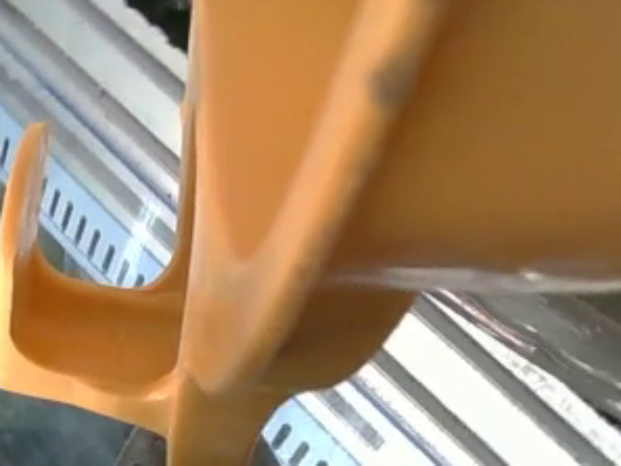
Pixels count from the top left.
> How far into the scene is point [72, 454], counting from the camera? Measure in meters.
Around 0.459m.
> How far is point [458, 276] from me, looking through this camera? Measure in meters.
Approximately 0.078m.
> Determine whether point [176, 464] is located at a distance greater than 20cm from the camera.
no
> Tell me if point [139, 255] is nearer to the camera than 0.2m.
no
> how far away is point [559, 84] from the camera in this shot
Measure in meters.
Its depth is about 0.070m.
